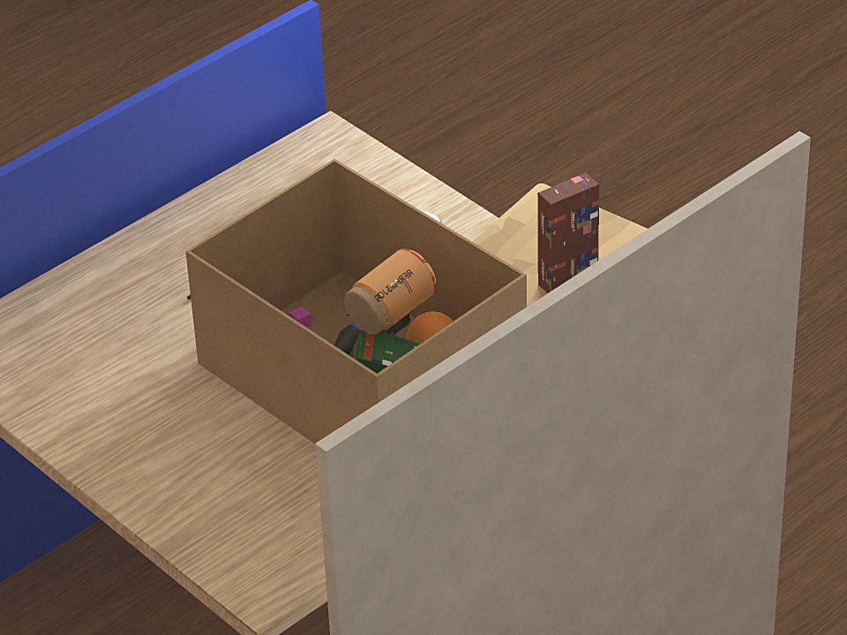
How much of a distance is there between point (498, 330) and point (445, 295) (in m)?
0.66

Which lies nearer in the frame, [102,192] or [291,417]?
[291,417]

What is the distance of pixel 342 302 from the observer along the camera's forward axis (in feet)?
14.27

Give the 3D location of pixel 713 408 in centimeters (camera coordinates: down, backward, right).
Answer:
(13.0, -401.4, 41.2)

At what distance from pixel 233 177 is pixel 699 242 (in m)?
1.08

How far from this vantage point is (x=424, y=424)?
3.52m

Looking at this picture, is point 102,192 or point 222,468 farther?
point 102,192

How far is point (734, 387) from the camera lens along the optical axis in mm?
4027

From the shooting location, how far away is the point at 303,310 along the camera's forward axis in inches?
169.40

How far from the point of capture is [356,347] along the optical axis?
13.381 ft

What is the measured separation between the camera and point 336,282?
172.68 inches

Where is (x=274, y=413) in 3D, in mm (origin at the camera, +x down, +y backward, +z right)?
(141, -4159, -219)

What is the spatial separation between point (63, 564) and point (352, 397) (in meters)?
1.01

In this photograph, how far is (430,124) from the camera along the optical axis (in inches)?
223.87

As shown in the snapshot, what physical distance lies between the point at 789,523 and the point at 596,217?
797 mm

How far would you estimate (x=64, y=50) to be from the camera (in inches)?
233.07

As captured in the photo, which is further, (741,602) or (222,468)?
(741,602)
